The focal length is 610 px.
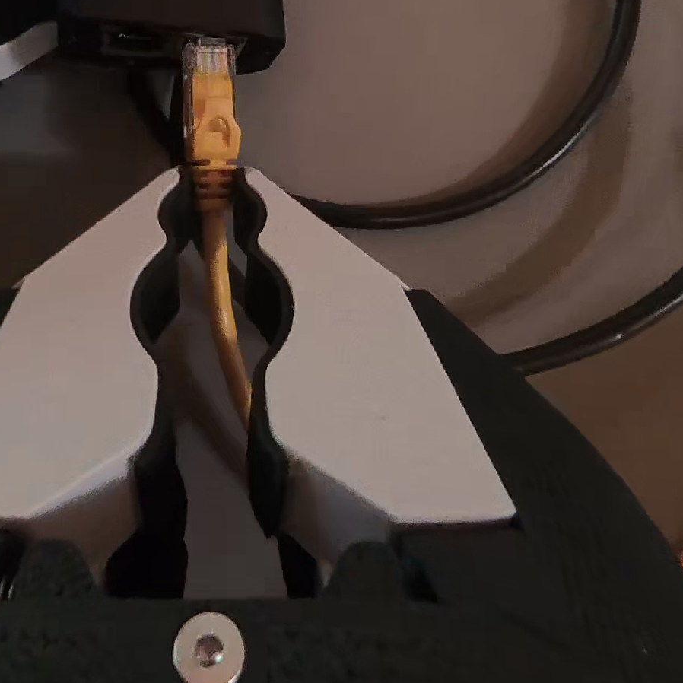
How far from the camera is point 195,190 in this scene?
13.4cm

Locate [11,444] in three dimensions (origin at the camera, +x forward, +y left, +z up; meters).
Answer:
(0.069, 0.039, -0.012)

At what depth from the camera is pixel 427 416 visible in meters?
0.082

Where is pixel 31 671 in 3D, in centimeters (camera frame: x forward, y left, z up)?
(5.1, 2.5, -2.6)

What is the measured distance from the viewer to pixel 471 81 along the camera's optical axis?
0.564 feet

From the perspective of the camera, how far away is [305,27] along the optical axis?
165mm

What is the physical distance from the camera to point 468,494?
0.075 metres

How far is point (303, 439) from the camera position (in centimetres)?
7.6

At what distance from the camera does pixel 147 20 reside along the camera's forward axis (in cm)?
11.9

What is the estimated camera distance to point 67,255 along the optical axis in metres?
0.095

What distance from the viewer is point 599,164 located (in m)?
0.177
